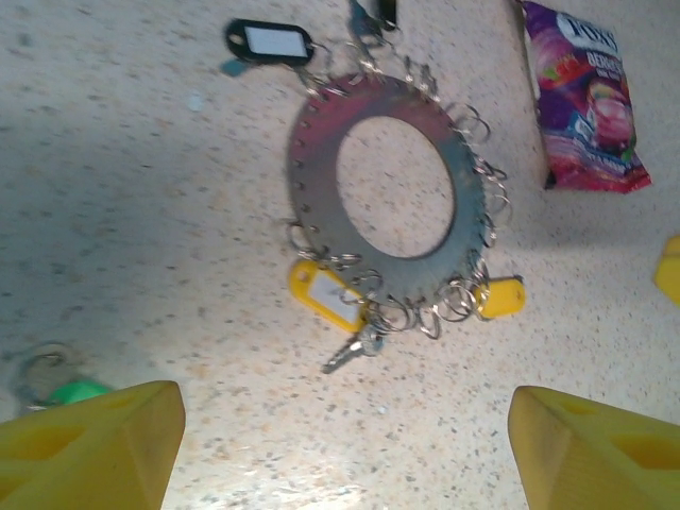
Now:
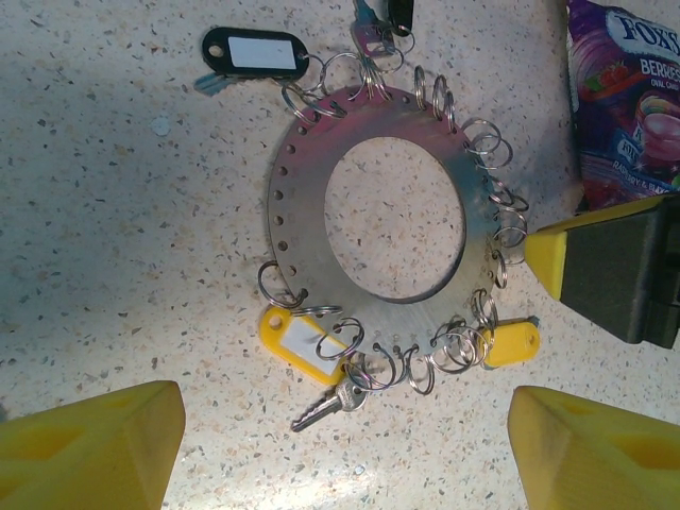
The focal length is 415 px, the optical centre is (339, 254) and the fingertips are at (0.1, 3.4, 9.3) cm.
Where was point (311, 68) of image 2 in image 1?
[316, 56]
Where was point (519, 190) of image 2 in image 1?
[496, 165]
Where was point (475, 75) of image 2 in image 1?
[452, 67]
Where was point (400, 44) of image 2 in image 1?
[388, 38]
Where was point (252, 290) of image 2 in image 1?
[281, 248]
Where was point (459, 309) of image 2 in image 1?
[456, 267]
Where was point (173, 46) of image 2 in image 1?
[201, 34]
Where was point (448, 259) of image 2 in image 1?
[443, 224]
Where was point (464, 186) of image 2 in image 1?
[452, 160]
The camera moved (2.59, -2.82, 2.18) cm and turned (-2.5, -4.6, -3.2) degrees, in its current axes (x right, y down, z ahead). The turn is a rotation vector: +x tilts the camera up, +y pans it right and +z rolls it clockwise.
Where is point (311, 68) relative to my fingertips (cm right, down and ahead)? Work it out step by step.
In image 1: (316, 56)
Lens distortion: small
With the camera's turn undone = (316, 56) rotated by (2.5, 4.6, 3.2) degrees = (361, 33)
Shift in x = 361 - 311 = 50 px
Pixels from centre = 361 - 339 = 22 px
Depth = (focal length · move right - pixels from centre · move ahead) / shift = (415 · 2.59 - 22 · 2.18) / 50 = (1074.85 - 47.96) / 50 = 1026.89 / 50 = 20.5 cm
Right of the camera = (x - centre x) · depth / focal length = (311 - 339) · 20.5 / 415 = -1.4 cm
Down from the camera = (y - centre y) · depth / focal length = (68 - 254) · 20.5 / 415 = -9.2 cm
Offset = (right, down, depth) - fingertips = (-1.4, -9.2, 20.5) - (0.1, 3.4, 9.3) = (-1.5, -12.6, 11.2) cm
Is that point where the fingertips would close? no
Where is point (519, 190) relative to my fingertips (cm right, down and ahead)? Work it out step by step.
In image 1: (496, 165)
Lens distortion: small
With the camera's turn undone = (496, 165) rotated by (2.5, 4.6, 3.2) degrees = (543, 153)
Shift in y = 153 - 190 = -37 px
Pixels from centre = 153 - 254 = -101 px
Depth = (focal length · move down - pixels from centre · move ahead) / shift = (415 · (-2.82) - (-101) · 2.18) / (-37) = (-1170.3 - (-220.18)) / (-37) = -950.12 / (-37) = 25.7 cm
Right of the camera = (x - centre x) · depth / focal length = (519 - 339) · 25.7 / 415 = 11.1 cm
Down from the camera = (y - centre y) · depth / focal length = (190 - 254) · 25.7 / 415 = -4.0 cm
Offset = (right, down, depth) - fingertips = (11.1, -4.0, 25.7) - (0.1, 3.4, 9.3) = (11.0, -7.4, 16.4) cm
Is that point where the fingertips would close? no
